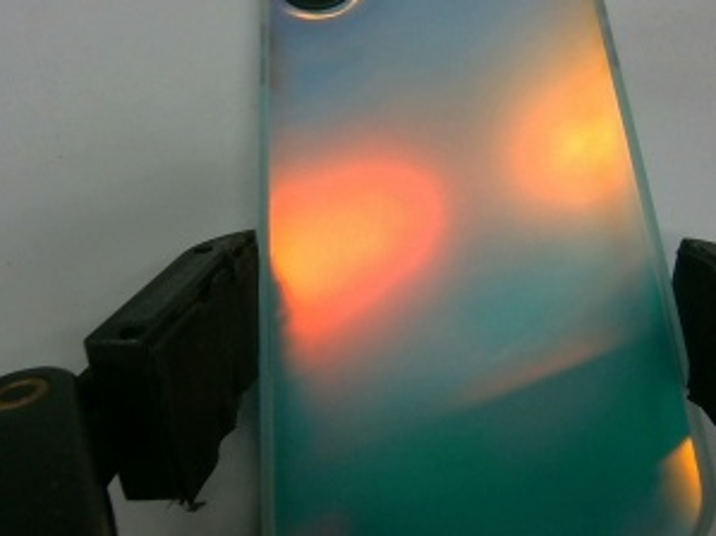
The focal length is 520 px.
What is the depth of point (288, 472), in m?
0.08
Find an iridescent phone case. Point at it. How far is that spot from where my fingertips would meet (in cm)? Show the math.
Where the fingertips would meet: pixel (463, 258), depth ≈ 11.2 cm
Iridescent phone case: pixel (475, 412), depth ≈ 8.4 cm
Forward = object depth - fingertip depth = 8.4 - 11.2 = -2.8 cm
Right of the fingertips ≈ 0.0 cm
Down from the fingertips ≈ 2.5 cm
Distance = sqrt(forward^2 + right^2 + down^2) = sqrt((-2.8)^2 + 0.0^2 + 2.5^2) = 3.8 cm
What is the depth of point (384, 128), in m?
0.10
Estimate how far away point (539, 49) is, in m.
0.11
